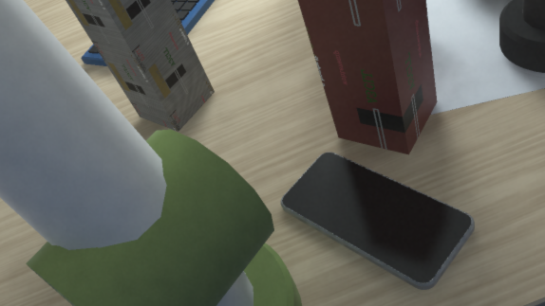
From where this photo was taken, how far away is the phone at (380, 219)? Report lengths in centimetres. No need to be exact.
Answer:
45
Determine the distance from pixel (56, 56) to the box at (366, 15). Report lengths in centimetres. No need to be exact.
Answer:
21
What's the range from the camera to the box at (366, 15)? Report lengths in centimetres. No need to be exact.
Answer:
39
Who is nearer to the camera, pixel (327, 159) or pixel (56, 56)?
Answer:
pixel (56, 56)
